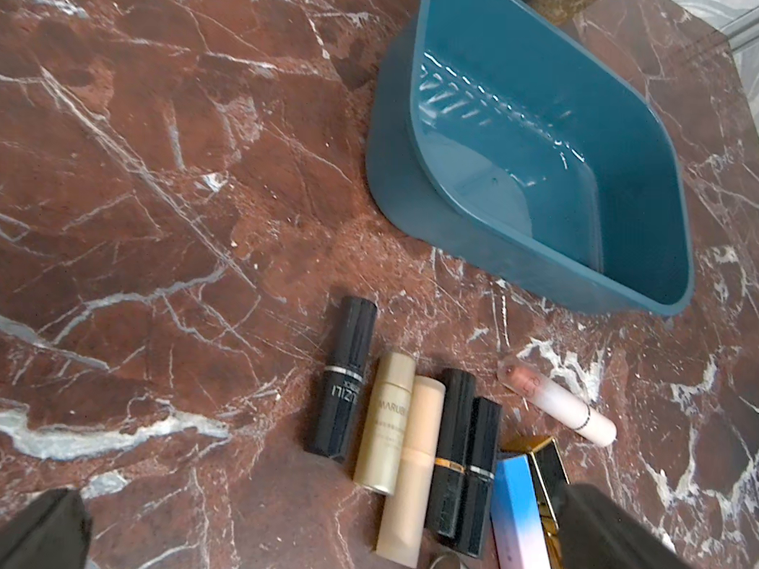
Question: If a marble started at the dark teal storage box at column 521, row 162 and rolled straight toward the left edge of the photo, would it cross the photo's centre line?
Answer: yes

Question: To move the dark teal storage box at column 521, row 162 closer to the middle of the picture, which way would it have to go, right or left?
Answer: left

